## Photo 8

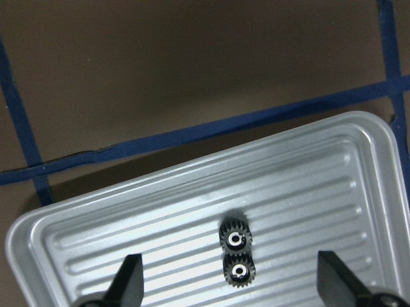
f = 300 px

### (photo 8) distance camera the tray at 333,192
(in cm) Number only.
20.2

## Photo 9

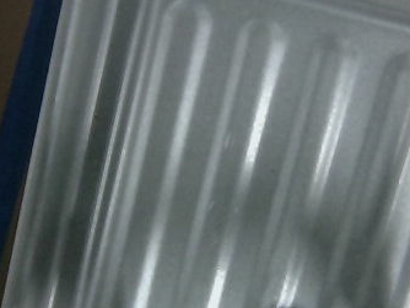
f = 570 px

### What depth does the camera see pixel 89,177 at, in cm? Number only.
15.9

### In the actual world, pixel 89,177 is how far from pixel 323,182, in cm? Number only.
6.4

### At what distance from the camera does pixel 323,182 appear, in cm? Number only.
15.5

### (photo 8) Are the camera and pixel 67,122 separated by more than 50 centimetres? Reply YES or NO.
NO.

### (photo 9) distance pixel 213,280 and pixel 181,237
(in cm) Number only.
1.5

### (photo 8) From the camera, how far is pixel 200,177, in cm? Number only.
19.8

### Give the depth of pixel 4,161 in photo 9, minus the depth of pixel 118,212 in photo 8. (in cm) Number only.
-3.8

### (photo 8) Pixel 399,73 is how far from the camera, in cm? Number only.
19.1

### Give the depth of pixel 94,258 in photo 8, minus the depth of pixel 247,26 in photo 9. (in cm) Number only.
5.4

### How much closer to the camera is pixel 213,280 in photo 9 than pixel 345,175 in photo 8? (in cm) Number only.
4.0

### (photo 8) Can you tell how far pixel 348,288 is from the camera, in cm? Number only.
11.3

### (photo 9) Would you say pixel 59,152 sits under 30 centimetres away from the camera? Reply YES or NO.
YES.

